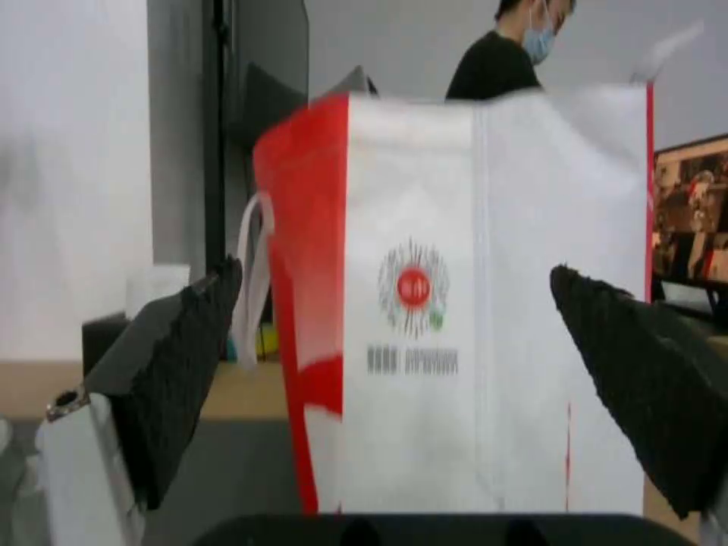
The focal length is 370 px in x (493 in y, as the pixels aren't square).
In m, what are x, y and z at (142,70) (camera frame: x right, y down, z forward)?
(-0.492, -0.346, 0.793)

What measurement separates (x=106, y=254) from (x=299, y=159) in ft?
2.570

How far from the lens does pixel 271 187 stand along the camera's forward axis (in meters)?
0.290

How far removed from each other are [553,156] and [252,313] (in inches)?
9.81

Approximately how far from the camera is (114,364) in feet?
0.244

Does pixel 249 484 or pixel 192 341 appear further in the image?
pixel 249 484

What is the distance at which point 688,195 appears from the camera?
43.74 inches

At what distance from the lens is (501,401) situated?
0.748 ft

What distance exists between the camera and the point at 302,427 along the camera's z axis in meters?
0.263

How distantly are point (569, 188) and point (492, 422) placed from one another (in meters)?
0.120

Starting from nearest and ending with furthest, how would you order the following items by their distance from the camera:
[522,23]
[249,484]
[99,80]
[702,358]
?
[702,358], [249,484], [99,80], [522,23]

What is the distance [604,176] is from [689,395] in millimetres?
183

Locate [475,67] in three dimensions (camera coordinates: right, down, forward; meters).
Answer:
(0.348, -0.502, 1.150)

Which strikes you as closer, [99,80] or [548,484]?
[548,484]

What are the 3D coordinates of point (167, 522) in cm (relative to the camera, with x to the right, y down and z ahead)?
(-20.8, 19.1, 37.9)

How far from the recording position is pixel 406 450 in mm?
227

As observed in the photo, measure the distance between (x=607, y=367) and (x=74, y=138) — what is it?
1.044 metres

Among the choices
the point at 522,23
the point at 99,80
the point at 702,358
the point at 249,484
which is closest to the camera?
the point at 702,358

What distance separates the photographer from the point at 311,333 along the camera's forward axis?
0.246 m

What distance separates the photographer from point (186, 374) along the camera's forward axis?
0.285ft

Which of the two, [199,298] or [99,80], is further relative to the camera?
[99,80]

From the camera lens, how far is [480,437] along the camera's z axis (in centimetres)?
22.7

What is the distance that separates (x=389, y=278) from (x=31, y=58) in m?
1.017
